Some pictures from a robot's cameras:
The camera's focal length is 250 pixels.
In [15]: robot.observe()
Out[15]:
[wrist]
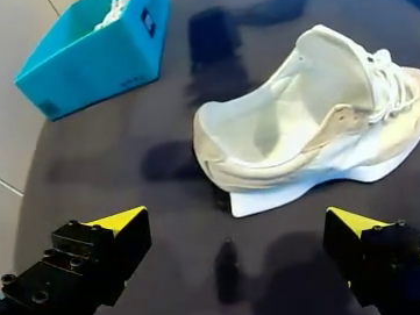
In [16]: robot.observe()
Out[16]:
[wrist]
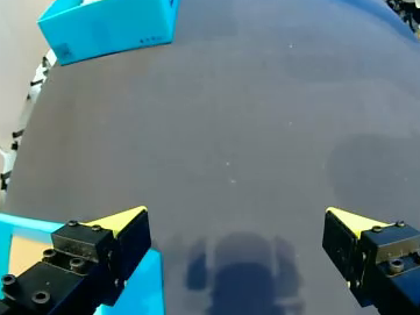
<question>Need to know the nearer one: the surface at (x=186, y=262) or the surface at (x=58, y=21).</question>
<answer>surface at (x=186, y=262)</answer>
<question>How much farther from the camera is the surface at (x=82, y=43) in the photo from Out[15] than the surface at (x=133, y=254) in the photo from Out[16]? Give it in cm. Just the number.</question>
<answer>23.6</answer>
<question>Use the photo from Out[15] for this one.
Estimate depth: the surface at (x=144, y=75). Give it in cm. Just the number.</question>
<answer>41.3</answer>
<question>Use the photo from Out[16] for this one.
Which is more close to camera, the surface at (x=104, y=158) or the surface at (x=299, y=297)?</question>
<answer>surface at (x=299, y=297)</answer>
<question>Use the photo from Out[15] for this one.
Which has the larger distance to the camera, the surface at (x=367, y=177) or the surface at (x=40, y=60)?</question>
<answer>surface at (x=40, y=60)</answer>
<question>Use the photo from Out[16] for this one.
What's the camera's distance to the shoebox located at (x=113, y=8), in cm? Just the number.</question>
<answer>39.1</answer>
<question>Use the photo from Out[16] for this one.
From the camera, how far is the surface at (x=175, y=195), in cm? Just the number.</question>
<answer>33.1</answer>
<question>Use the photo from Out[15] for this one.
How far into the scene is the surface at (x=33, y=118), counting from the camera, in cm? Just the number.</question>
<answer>155.3</answer>
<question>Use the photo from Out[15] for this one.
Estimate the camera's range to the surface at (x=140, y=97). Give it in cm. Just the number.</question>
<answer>41.7</answer>
